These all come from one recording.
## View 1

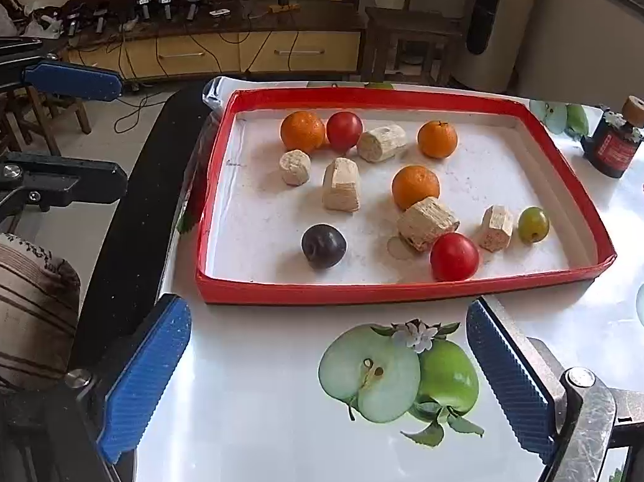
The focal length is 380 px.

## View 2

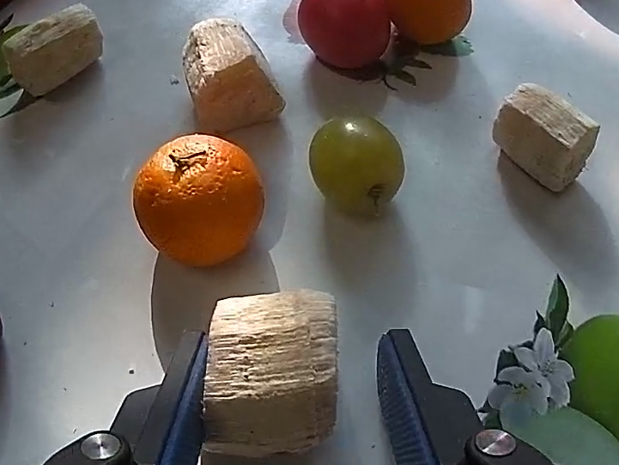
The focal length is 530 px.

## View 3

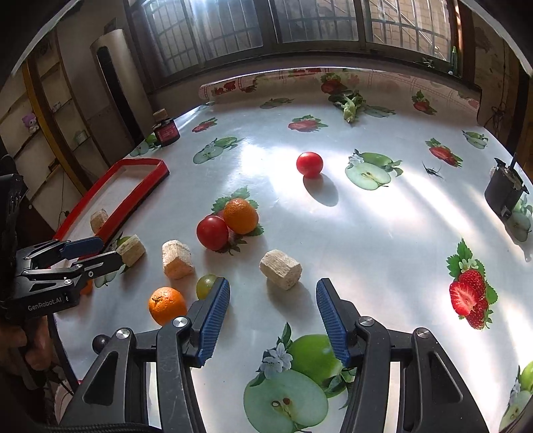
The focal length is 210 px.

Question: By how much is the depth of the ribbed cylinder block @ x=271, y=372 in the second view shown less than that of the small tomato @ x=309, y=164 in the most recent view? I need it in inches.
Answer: 5.0

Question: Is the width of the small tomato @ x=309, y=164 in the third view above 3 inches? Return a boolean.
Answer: false

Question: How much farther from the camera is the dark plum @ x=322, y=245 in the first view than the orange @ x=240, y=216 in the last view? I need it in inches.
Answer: 1.7

